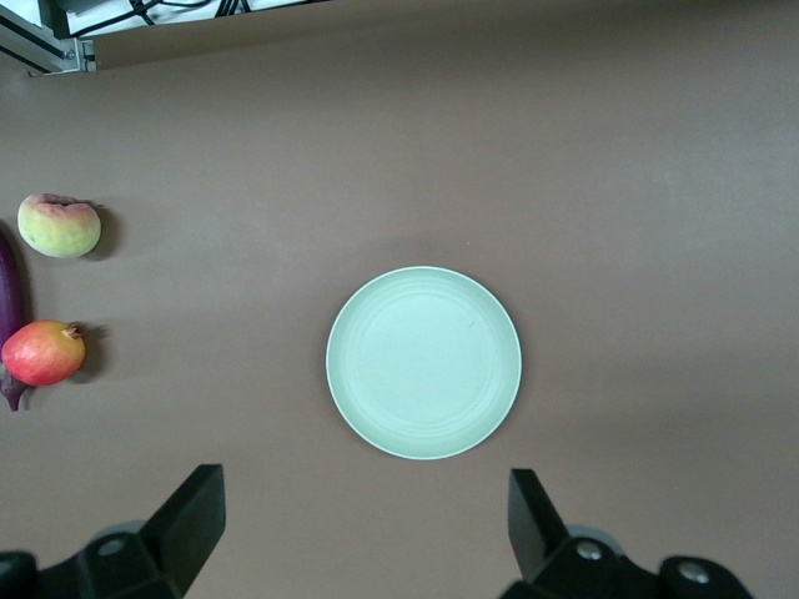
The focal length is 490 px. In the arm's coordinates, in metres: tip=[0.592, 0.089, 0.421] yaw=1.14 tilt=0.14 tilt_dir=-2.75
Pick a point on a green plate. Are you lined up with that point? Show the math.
Green plate: at (423, 362)
Where the gripper would land: (427, 344)
Error right in the image ≈ -0.004 m
Error up in the image ≈ -0.023 m
Image right, in the arm's axes = (cos(yaw), sin(yaw)) = (cos(1.14), sin(1.14)) = (0.418, 0.909)
Image up, in the arm's axes = (-sin(yaw), cos(yaw)) = (-0.909, 0.418)
Move = error right × image right + error up × image up = -0.004 × (0.418, 0.909) + (-0.023) × (-0.909, 0.418) = (0.019, -0.013) m
Target = tip + move = (0.592, 0.089) + (0.019, -0.013) = (0.611, 0.076) m
Length of the move = √(0.019² + (-0.013)²) = 0.023 m
Lined up (within 0.02 m)? 0.023 ≥ 0.02, so no
